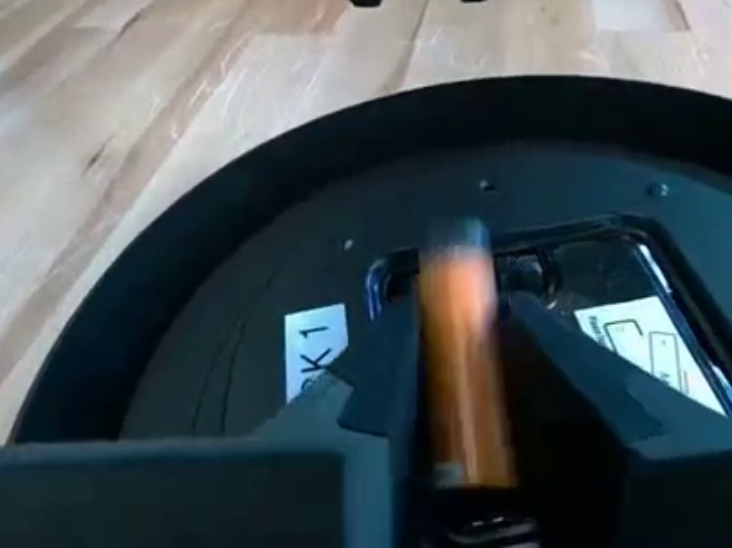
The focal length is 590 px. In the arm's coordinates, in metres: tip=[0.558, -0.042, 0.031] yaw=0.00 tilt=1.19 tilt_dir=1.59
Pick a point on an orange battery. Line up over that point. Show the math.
Orange battery: at (458, 357)
Going straight down, the gripper lands at: (475, 325)
Gap right in the picture ~ -0.004 m
Gap up in the picture ~ -0.012 m
Picture right, in the arm's axes = (cos(yaw), sin(yaw)) = (cos(0.00), sin(0.00)) = (1.000, 0.000)
Picture up, in the arm's axes = (-sin(yaw), cos(yaw)) = (0.000, 1.000)
Move = gap right * picture right + gap up * picture up = -0.004 * (1.000, 0.000) + (-0.012) * (0.000, 1.000) = (-0.004, -0.012) m
Target = tip + move = (0.558, -0.042) + (-0.004, -0.012) = (0.554, -0.054) m
Length of the move = sqrt((-0.004)**2 + (-0.012)**2) = 0.013 m
Lined up already (within 0.02 m)? 0.013 < 0.02, so yes
